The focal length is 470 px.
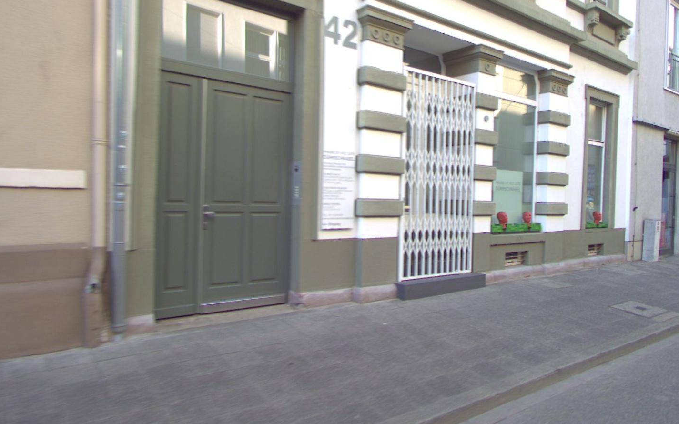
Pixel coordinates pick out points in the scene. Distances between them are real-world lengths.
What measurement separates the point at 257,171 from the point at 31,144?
2.16 m

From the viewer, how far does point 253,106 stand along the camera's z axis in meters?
5.31

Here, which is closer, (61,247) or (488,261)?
(61,247)

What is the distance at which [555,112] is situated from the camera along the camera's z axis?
27.1ft

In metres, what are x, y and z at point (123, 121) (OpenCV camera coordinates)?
(-1.89, -0.77, 4.18)

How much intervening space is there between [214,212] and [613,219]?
28.9 feet

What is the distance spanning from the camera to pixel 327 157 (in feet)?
18.5

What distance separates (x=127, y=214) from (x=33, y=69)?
4.49 ft

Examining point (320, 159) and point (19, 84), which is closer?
point (19, 84)

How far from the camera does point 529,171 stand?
8599 millimetres

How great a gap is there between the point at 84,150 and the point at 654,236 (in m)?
11.7

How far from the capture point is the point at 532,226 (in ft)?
26.9

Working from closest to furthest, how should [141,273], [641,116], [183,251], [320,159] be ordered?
1. [141,273]
2. [183,251]
3. [320,159]
4. [641,116]

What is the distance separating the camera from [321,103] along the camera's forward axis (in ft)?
18.1

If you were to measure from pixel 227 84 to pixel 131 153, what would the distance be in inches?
49.7

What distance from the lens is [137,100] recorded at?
436cm

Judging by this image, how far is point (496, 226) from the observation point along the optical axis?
296 inches

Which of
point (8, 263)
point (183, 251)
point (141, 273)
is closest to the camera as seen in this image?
point (8, 263)

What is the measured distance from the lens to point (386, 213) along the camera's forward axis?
6.08m

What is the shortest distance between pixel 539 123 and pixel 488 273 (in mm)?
3024

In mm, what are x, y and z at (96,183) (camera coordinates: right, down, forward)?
(-2135, -244, 4220)

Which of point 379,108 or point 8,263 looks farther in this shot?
point 379,108

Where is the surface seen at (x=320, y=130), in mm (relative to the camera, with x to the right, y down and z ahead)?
(-214, -927, 5558)
